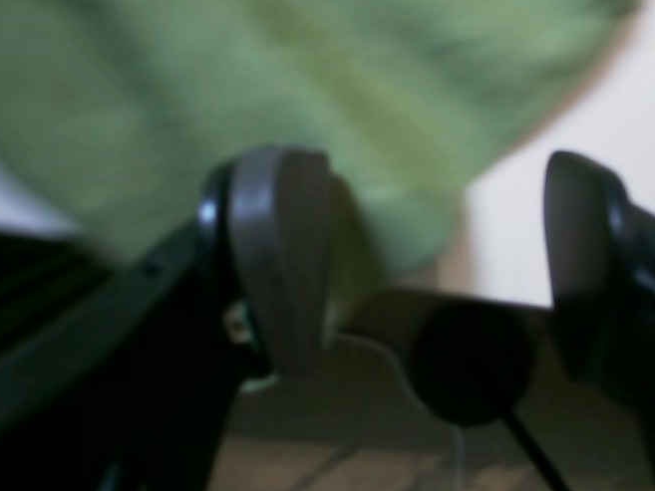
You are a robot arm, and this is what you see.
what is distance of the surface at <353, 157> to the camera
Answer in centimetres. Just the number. 13.1
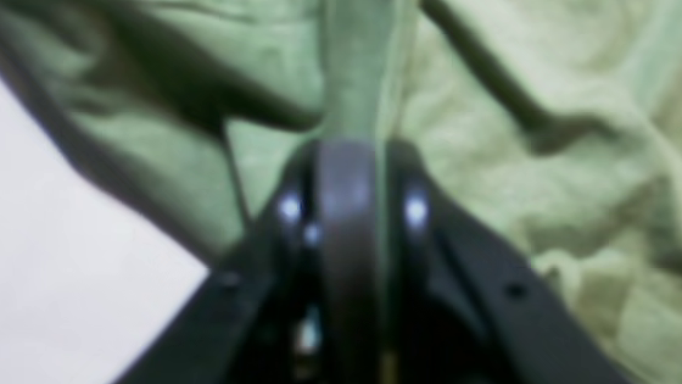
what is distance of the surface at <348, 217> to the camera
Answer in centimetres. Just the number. 9.4
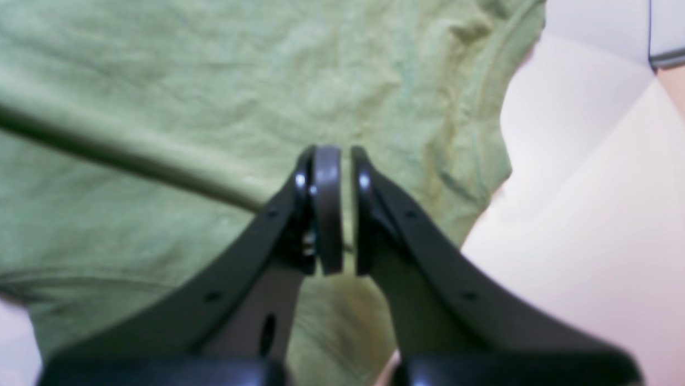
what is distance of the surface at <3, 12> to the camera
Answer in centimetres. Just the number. 12.5
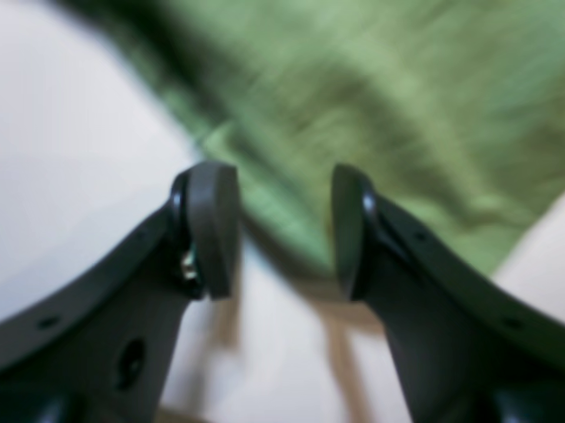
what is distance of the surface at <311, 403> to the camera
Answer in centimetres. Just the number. 14.6
